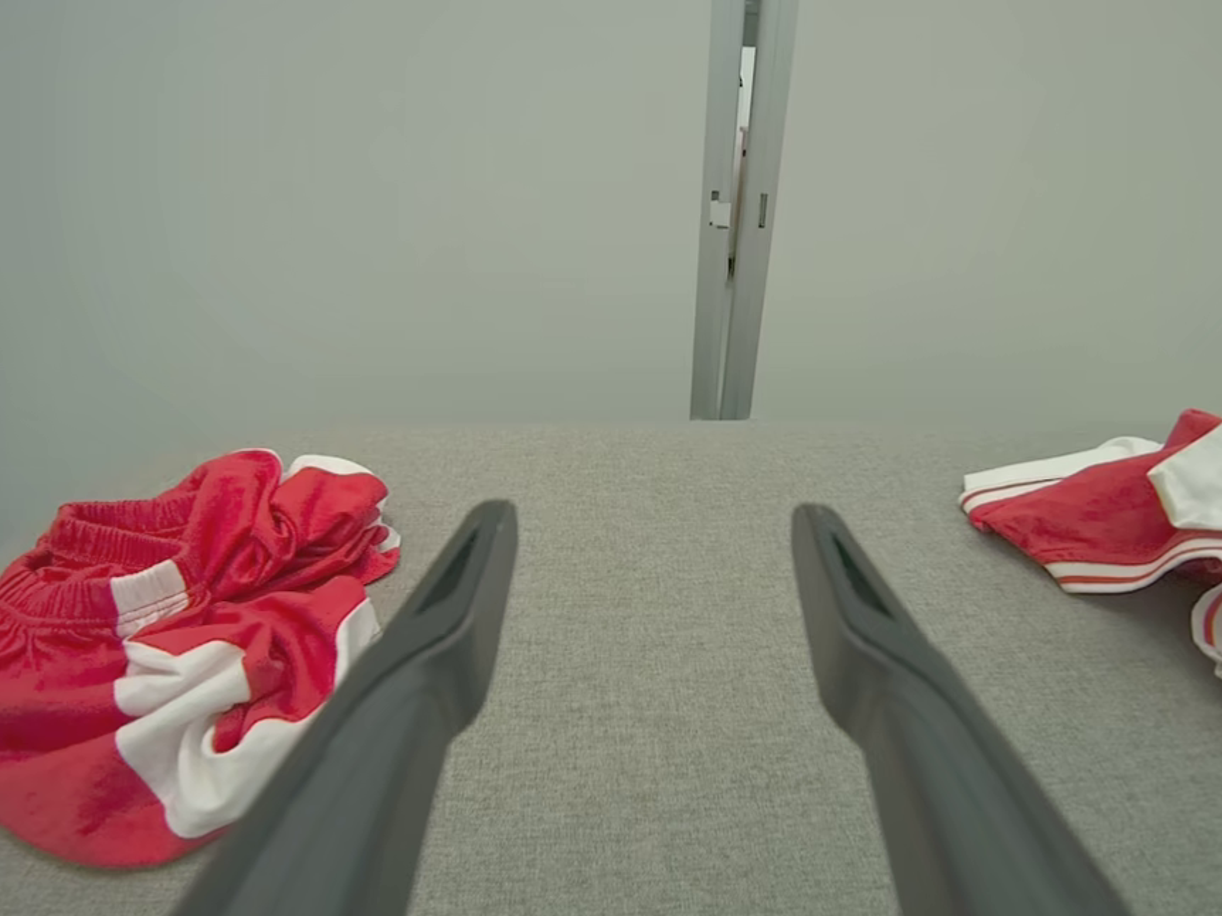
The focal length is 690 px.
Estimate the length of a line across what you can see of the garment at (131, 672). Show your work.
Physical size ≈ 17.5 cm
Edge pixels: (12, 832), (286, 465)
Size in the image = √((286 − 12)² + (832 − 465)²) = 458 px
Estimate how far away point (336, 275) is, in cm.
73.9
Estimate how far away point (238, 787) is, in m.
0.21
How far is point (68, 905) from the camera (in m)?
0.20
